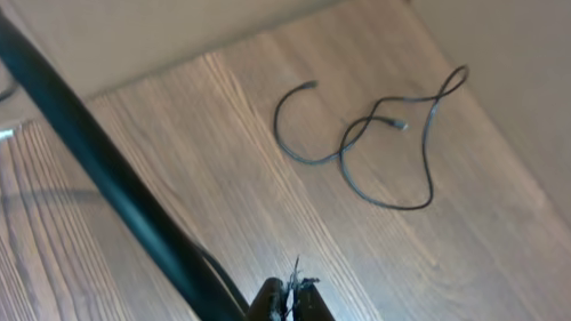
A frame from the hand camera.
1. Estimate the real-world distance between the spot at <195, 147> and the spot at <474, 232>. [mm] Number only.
454
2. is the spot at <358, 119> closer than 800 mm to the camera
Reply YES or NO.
YES
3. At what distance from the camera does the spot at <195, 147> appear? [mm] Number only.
545
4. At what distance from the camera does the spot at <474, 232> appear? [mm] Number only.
581
